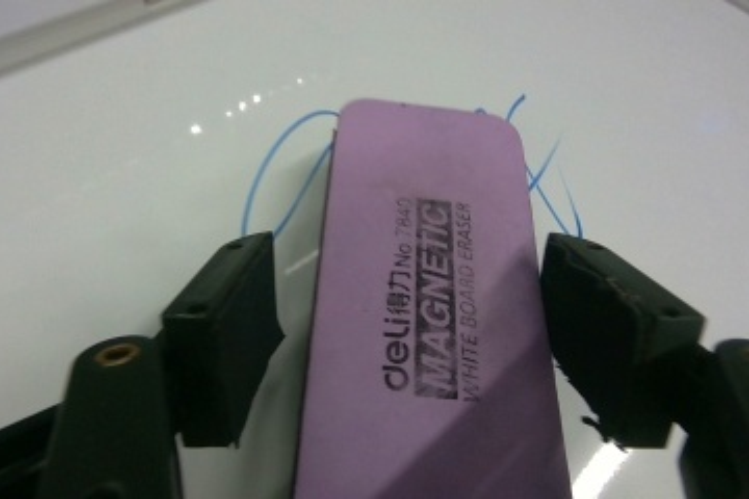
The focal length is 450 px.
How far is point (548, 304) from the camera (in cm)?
9.1
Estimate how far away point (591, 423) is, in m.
0.115
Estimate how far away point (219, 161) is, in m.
0.144
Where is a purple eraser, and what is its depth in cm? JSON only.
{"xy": [431, 425], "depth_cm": 7.7}
